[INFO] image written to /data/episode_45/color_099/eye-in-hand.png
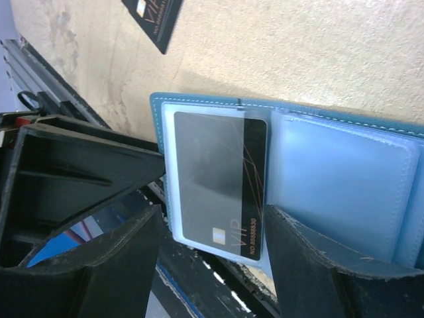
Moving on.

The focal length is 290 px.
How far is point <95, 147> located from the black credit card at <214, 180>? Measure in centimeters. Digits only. 7
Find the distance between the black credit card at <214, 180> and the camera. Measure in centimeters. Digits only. 16
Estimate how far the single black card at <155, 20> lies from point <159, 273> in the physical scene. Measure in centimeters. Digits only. 22
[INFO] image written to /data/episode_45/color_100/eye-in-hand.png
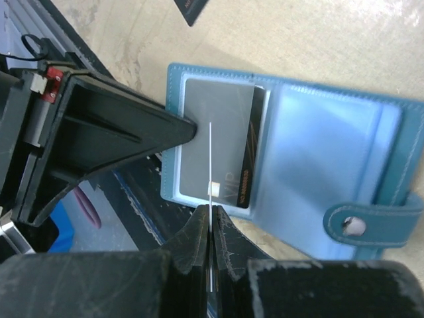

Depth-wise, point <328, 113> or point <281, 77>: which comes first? point <328, 113>
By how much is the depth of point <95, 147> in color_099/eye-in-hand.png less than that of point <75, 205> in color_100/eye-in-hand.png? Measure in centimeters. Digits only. 30
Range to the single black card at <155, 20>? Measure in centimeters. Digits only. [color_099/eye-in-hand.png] 19
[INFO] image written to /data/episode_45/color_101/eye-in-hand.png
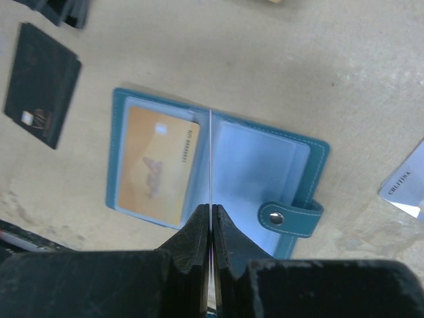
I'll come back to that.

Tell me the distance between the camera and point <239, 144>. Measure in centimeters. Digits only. 20
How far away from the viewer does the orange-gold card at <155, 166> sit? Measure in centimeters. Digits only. 22
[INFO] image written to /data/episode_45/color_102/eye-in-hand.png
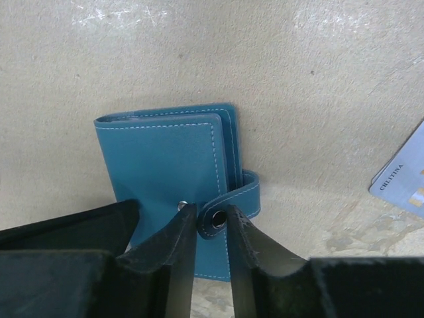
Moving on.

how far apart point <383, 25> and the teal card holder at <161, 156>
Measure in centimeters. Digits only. 12
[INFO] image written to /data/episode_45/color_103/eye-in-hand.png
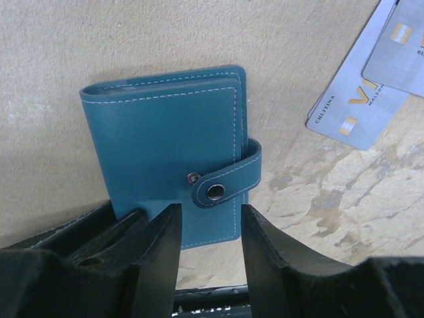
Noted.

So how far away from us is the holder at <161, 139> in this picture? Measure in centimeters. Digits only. 14
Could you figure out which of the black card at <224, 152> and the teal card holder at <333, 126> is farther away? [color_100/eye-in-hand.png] black card
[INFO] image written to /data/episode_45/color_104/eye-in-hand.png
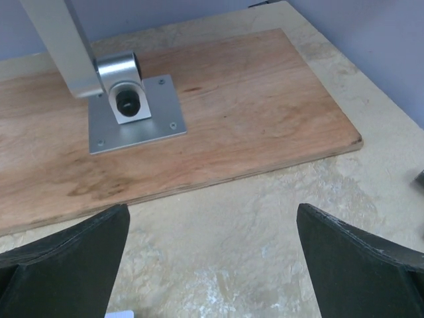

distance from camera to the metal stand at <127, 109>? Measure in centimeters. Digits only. 28
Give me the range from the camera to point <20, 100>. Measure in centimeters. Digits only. 35
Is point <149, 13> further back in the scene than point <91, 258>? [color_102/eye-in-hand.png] Yes.
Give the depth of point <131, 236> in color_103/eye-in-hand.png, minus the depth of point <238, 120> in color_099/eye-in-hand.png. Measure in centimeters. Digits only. -5
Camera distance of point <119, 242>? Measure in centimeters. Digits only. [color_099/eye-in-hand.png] 9
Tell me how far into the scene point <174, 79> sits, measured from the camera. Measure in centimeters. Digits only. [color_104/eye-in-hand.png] 36
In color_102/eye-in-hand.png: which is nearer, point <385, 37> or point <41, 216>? point <385, 37>
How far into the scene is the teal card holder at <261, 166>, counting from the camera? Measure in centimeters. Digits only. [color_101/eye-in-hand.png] 19
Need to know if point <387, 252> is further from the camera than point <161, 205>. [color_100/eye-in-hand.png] No.
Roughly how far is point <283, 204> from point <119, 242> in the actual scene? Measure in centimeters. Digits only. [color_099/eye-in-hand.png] 8
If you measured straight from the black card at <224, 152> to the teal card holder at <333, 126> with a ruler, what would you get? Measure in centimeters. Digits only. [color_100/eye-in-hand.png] 7
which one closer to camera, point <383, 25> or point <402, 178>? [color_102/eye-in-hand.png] point <383, 25>
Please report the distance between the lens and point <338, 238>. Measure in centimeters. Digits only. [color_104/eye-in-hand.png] 10
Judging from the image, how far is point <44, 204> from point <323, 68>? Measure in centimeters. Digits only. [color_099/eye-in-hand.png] 16
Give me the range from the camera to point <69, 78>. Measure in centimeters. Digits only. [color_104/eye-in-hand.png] 26
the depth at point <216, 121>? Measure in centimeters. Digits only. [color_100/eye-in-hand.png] 19
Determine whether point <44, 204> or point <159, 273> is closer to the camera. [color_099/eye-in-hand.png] point <44, 204>
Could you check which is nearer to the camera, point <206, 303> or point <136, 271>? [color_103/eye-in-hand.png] point <136, 271>
